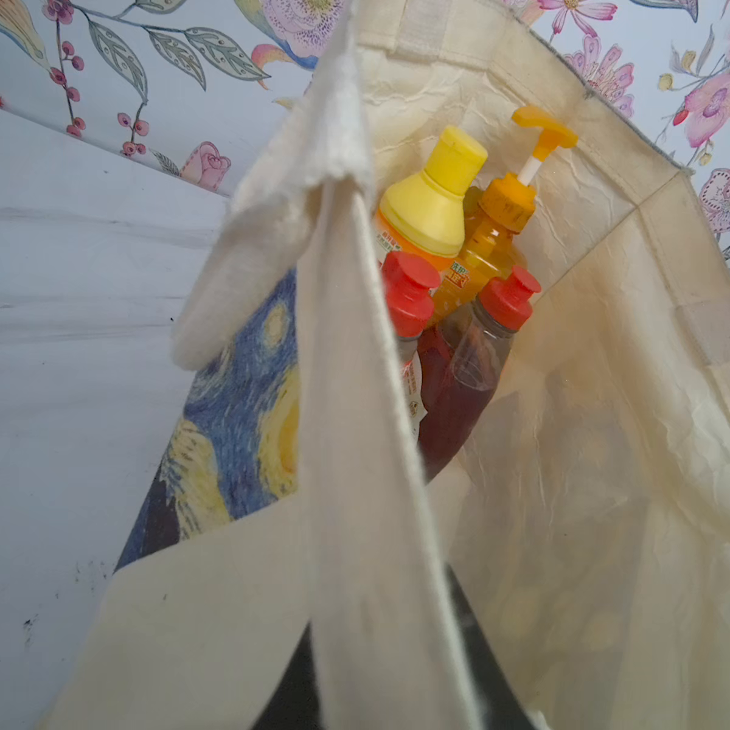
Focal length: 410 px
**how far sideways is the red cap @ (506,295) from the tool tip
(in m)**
Right: 0.060 m.

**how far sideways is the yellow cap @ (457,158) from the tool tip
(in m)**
Right: 0.033 m.

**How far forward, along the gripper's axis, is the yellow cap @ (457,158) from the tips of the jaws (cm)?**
16.5 cm.

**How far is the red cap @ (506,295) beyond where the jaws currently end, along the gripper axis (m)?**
0.147 m.

